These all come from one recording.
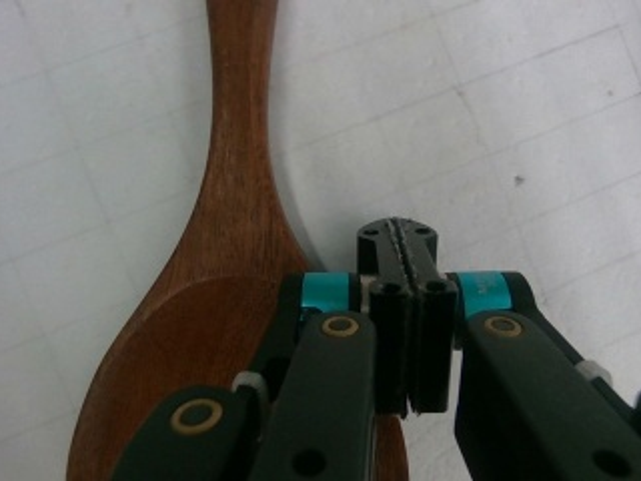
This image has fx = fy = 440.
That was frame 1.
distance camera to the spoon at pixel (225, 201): 98 mm
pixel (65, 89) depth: 110 mm
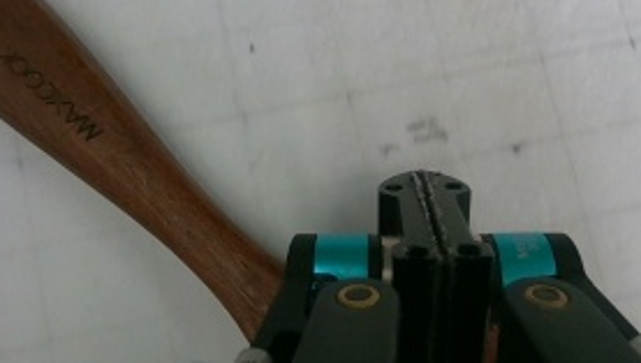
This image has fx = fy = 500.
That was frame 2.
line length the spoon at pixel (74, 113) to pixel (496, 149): 86 mm
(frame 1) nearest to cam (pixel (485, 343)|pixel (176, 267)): pixel (485, 343)
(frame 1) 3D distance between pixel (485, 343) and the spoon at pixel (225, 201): 62 mm
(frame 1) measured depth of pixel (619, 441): 45 mm
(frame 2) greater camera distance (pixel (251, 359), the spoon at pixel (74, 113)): the spoon at pixel (74, 113)
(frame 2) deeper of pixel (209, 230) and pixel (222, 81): pixel (222, 81)
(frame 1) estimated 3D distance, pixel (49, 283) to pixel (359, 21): 101 mm
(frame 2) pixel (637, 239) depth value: 110 mm
